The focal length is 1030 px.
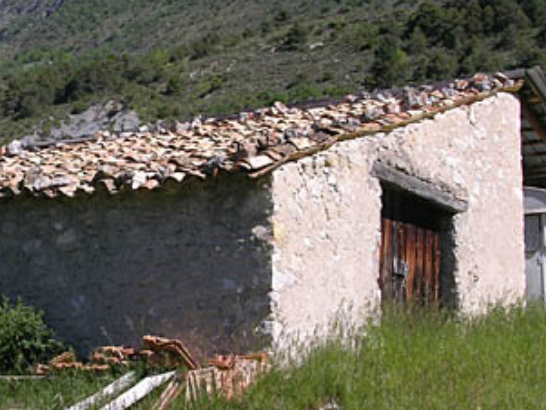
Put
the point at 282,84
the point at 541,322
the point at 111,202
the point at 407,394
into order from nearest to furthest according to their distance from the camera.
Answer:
1. the point at 407,394
2. the point at 111,202
3. the point at 541,322
4. the point at 282,84

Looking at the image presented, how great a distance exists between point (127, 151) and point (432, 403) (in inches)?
191

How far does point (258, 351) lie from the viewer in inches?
371

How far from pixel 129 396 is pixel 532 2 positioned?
36.1 metres

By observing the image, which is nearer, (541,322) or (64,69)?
(541,322)

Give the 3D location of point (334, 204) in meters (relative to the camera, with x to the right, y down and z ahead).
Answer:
(0.61, -0.01, 10.46)

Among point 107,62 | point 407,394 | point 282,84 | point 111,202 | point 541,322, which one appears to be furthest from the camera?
point 107,62

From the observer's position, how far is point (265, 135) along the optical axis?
10.6m

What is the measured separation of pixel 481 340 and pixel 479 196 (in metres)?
3.47

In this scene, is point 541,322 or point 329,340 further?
point 541,322

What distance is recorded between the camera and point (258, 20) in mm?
58970

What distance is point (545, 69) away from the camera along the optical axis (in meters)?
36.0

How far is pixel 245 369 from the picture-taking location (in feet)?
29.0

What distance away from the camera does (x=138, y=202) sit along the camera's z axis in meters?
10.1

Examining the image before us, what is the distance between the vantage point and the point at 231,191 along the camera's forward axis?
9.68 metres

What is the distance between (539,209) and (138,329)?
8.56 meters

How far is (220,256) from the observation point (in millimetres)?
9669

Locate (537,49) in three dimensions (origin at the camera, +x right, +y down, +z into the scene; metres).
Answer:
(9.23, -5.46, 37.55)

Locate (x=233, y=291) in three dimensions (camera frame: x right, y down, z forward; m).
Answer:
(-0.38, 0.80, 9.60)

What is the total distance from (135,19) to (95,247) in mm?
66908

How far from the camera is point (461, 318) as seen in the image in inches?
481

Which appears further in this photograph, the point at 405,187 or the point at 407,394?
the point at 405,187

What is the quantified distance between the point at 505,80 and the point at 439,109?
1.85m
